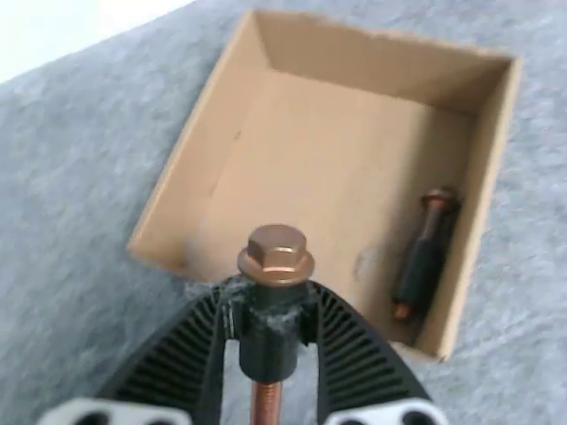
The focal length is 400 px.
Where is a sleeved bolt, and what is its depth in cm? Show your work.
Position in the image: (276, 255)
Edge pixels: (238, 260), (308, 251)
Size in the image = sqrt((308 - 238)^2 + (260 - 251)^2) = 71 px
Real size ≈ 1.9 cm
Depth = focal length * real size / size in the image = 400 * 1.9 / 71 = 10.7 cm
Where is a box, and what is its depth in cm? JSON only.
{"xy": [354, 54], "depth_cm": 23.8}
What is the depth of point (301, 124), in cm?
26.6
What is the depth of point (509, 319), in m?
0.206
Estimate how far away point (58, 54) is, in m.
0.309
